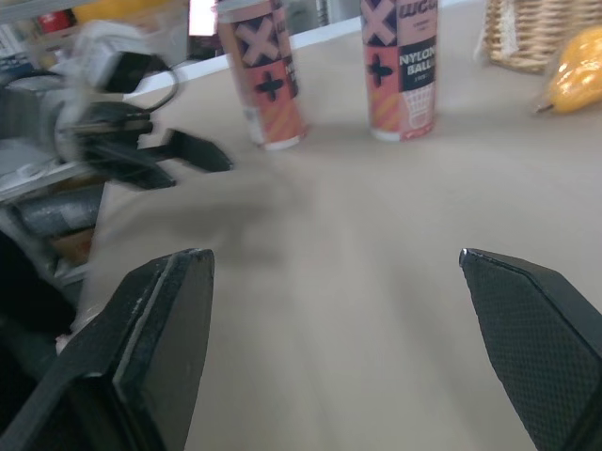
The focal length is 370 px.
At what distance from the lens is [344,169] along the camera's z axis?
1.138 feet

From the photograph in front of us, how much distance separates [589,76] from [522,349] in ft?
1.160

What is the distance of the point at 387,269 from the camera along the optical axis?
9.61 inches

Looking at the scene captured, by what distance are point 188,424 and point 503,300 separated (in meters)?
0.072

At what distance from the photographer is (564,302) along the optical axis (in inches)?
2.66

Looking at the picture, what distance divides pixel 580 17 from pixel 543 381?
44.9 centimetres

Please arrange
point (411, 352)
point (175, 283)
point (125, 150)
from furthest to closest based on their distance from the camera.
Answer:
point (125, 150) > point (411, 352) > point (175, 283)

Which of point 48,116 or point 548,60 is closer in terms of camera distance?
point 48,116

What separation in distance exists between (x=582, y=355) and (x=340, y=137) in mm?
355

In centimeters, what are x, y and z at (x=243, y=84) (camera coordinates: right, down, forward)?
(-5.9, -14.2, 36.5)

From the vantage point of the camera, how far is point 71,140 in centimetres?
27.7

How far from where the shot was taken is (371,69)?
0.336 m

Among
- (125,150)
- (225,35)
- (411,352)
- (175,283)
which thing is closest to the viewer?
(175,283)

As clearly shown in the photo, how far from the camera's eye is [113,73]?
27.0cm

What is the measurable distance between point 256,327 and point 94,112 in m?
0.208

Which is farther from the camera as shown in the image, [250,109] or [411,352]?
[250,109]

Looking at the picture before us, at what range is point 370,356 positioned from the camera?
19.8 cm

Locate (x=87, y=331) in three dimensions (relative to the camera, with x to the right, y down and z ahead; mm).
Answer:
(-36, 17, 60)

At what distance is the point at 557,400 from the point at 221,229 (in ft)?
0.892

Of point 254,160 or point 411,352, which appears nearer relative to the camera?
point 411,352

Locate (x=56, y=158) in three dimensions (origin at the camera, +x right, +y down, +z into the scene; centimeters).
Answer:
(-19.9, -5.6, 29.6)

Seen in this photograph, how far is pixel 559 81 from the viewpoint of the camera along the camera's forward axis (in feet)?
1.089

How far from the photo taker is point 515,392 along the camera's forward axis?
0.257 feet
